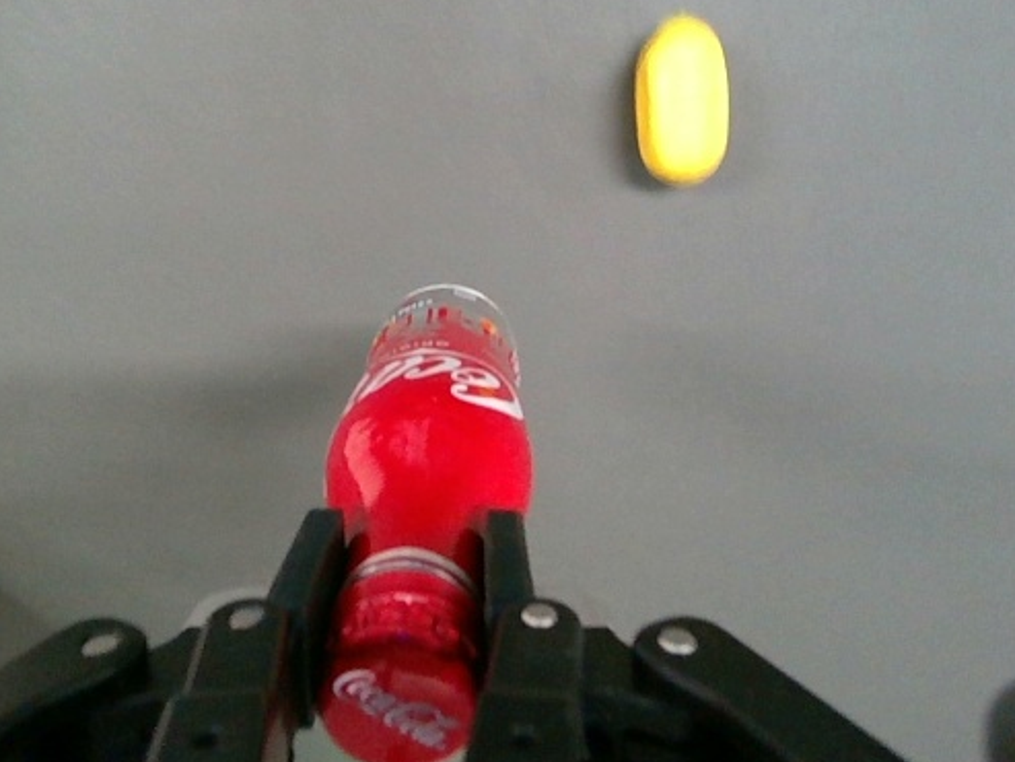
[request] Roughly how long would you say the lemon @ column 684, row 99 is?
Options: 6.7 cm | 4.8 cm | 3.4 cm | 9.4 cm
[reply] 9.4 cm
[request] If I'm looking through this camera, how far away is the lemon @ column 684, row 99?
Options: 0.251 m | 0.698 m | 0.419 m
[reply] 0.419 m
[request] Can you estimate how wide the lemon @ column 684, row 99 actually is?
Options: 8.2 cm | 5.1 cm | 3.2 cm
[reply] 5.1 cm
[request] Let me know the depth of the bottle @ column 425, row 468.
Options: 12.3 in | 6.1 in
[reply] 6.1 in
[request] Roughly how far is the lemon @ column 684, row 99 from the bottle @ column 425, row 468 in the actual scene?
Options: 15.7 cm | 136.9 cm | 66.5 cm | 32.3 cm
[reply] 32.3 cm
